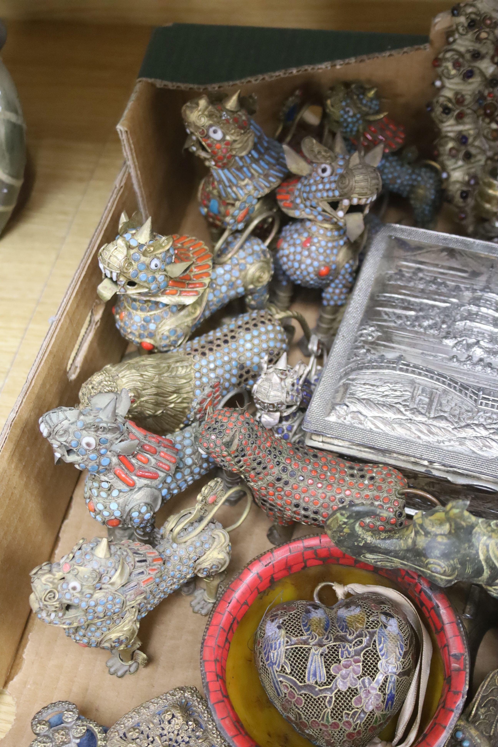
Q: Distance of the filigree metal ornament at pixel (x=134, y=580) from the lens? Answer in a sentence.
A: The camera sees the filigree metal ornament at pixel (x=134, y=580) at a depth of 0.460m.
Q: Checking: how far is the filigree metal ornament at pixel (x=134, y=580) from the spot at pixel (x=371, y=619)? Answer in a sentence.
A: The distance of the filigree metal ornament at pixel (x=134, y=580) from the spot at pixel (x=371, y=619) is about 0.102m.
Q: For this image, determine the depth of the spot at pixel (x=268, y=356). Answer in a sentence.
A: The camera sees the spot at pixel (x=268, y=356) at a depth of 0.517m.
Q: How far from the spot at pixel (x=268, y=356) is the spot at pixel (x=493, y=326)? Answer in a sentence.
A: Measured in 3D, the distance from the spot at pixel (x=493, y=326) to the spot at pixel (x=268, y=356) is 0.107m.
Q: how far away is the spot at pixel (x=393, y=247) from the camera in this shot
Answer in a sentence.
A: Judging by eye, the spot at pixel (x=393, y=247) is 0.541m from the camera.
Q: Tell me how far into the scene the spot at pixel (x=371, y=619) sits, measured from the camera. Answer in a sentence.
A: From where the picture was taken, the spot at pixel (x=371, y=619) is about 0.445m away.
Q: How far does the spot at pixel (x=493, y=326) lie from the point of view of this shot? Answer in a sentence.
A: The photo places the spot at pixel (x=493, y=326) at a depth of 0.506m.
